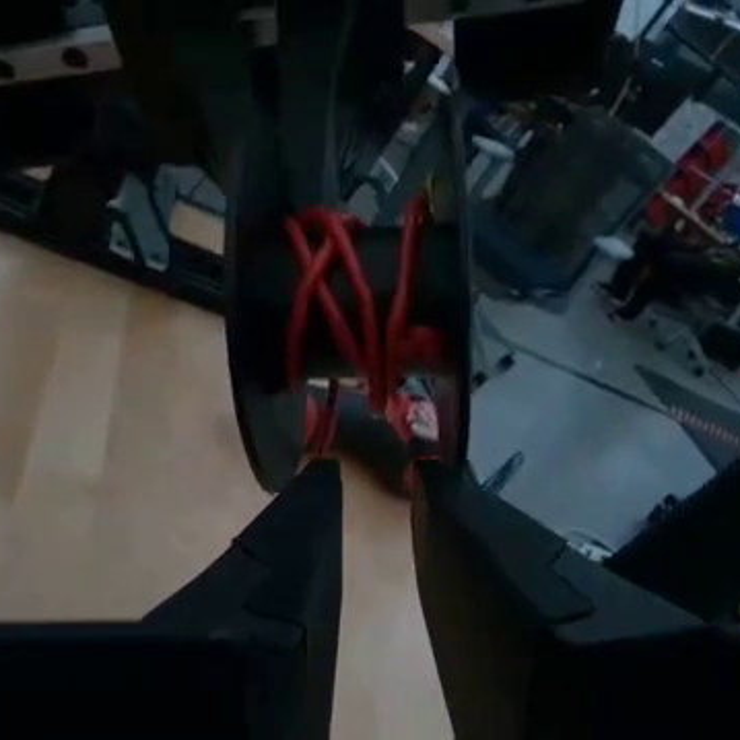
Along where the gripper points, the separation between its tips and the small black spool at [262, 275] is 1.6 centimetres.
To face the small black spool at [262, 275] head-on, the hand should translate 1.9 centimetres to the left and 3.1 centimetres up.
